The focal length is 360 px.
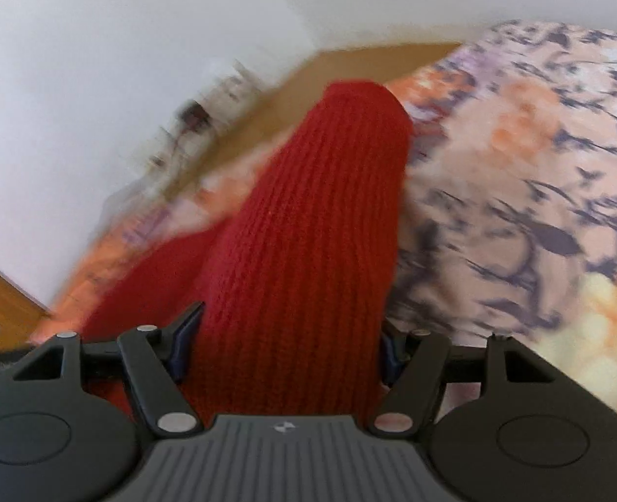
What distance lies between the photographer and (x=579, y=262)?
0.167 meters

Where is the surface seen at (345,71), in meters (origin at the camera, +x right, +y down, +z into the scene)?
(0.063, -0.289, 0.545)

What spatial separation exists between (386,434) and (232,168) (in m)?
0.476

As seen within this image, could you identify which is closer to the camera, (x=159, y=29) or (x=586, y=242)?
(x=586, y=242)

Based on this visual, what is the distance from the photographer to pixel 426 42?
1.487 ft

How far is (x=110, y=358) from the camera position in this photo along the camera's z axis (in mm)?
81

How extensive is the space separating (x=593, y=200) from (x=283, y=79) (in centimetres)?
62.4

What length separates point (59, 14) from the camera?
0.416 meters

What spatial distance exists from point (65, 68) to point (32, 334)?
1.726 feet

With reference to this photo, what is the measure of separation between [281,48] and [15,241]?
642 mm

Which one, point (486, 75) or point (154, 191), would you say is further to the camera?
point (154, 191)

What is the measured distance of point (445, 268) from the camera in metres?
0.220

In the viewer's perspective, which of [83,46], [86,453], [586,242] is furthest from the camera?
[83,46]

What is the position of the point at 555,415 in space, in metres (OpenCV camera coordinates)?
(0.047, 0.032, 0.053)

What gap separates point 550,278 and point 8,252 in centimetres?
79.0

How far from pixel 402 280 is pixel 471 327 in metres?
0.060

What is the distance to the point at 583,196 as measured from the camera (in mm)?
184

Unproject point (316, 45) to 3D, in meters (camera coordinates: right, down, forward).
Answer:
(0.020, -0.417, 0.668)

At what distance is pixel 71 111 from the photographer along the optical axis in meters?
0.505

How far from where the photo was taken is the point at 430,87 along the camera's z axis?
0.362 metres

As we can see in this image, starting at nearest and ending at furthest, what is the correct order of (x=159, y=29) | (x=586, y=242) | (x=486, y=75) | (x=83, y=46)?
(x=586, y=242) < (x=486, y=75) < (x=83, y=46) < (x=159, y=29)

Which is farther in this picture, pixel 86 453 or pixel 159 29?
pixel 159 29

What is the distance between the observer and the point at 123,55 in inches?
20.08
